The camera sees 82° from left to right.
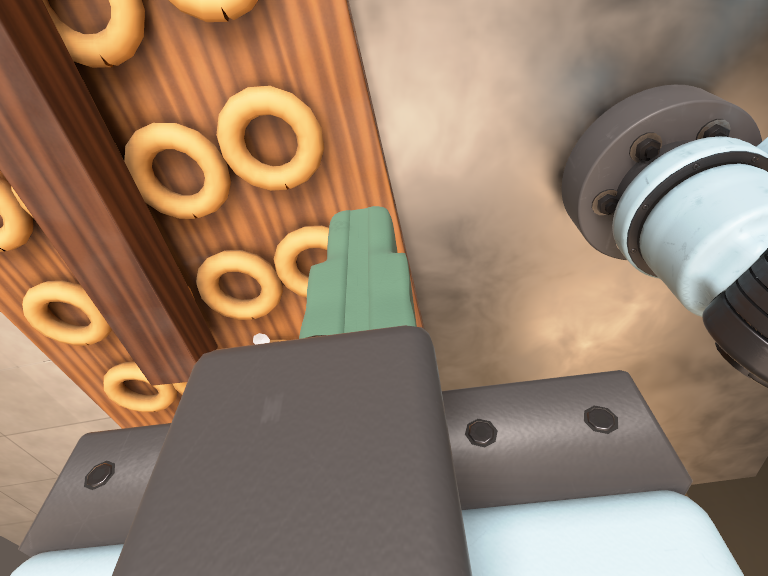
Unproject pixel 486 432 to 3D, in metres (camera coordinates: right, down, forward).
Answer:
(0.015, 0.022, 0.067)

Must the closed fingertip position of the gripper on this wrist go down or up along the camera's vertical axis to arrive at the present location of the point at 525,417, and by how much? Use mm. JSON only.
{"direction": "down", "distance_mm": 36}

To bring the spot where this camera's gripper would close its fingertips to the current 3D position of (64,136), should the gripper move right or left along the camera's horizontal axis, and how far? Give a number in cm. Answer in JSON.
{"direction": "left", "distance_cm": 21.0}

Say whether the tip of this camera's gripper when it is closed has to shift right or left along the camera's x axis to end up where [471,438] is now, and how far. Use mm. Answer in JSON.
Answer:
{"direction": "right", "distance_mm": 19}

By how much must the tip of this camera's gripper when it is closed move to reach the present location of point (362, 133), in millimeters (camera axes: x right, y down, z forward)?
(-12, -115, 221)

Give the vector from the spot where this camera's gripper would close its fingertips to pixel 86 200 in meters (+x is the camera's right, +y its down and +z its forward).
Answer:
(-0.216, -0.049, 0.174)

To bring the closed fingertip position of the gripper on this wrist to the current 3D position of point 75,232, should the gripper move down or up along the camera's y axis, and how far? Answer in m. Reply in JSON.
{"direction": "up", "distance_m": 0.027}

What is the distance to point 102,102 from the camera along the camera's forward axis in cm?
35.6

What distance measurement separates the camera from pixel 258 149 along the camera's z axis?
384 millimetres

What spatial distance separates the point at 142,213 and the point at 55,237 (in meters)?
0.065

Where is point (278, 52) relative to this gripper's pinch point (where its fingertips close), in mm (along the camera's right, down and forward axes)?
(-74, -163, 180)

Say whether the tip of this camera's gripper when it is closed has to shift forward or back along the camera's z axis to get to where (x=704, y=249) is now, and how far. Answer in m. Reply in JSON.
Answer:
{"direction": "forward", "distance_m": 0.141}

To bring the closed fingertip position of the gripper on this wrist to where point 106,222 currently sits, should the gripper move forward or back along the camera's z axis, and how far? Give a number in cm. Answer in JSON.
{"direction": "forward", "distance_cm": 18.6}

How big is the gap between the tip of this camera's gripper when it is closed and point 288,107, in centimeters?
23.3

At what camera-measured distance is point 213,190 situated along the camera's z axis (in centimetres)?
38.3

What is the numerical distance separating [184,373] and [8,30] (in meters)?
0.308

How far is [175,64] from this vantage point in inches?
13.41

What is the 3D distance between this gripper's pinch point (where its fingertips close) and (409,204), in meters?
0.308

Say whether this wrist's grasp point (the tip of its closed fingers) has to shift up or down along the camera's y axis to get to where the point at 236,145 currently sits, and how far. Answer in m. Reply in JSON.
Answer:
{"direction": "up", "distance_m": 0.100}

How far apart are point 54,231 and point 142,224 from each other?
0.201ft
